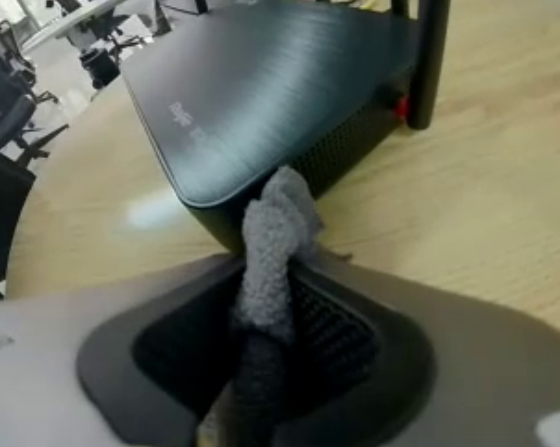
Input: Is it point (284, 62) or the grey cloth located at (273, 227) that's closer to the camera?
Output: The grey cloth located at (273, 227)
Input: What's the camera's distance to point (369, 51)?
Output: Approximately 133 mm
Input: Who's farther from the camera here, point (394, 28) or point (123, 236)?
Output: Point (123, 236)
Input: Estimate the distance between the camera and point (509, 93).
Output: Approximately 144 mm
Input: What depth does the camera see point (167, 251) at?
Output: Approximately 162 mm
Input: So how far away from us is point (253, 138) in this picture?
Output: Approximately 123 mm
